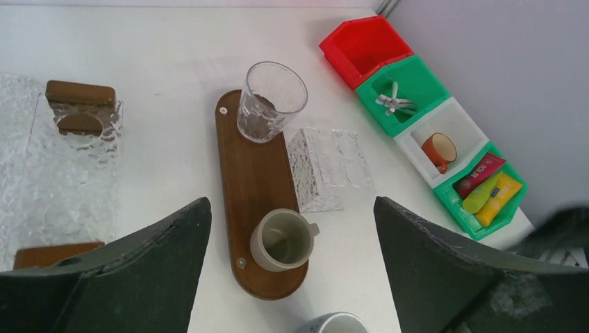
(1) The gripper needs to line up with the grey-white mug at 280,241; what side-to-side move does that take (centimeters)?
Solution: 1.7 centimeters left
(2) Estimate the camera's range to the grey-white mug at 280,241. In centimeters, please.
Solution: 37.7 centimeters
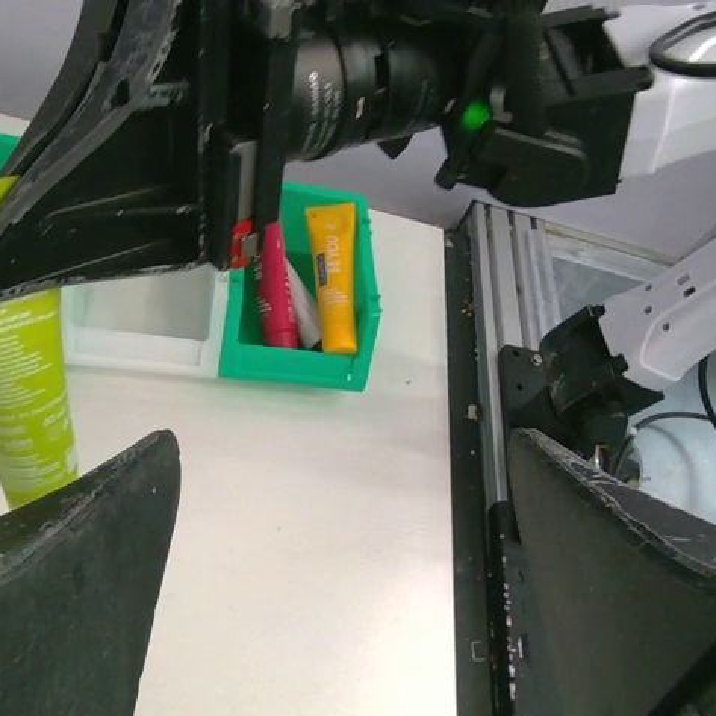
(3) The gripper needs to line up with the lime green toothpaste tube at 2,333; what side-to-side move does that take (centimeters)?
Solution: 11.3 centimeters left
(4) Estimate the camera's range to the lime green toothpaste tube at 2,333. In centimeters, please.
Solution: 21.3 centimeters
